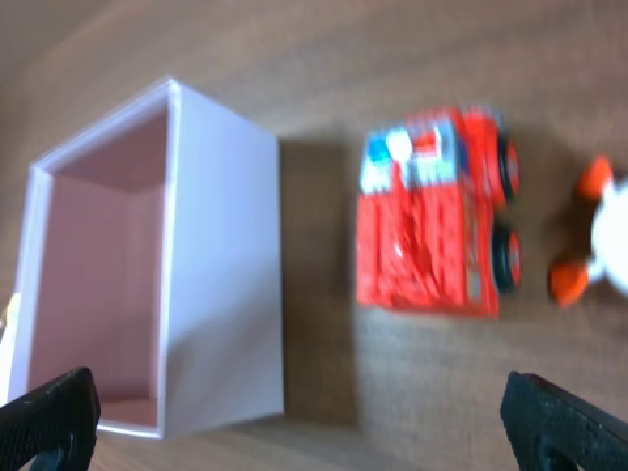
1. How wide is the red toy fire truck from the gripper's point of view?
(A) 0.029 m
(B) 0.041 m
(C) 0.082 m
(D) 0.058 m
D
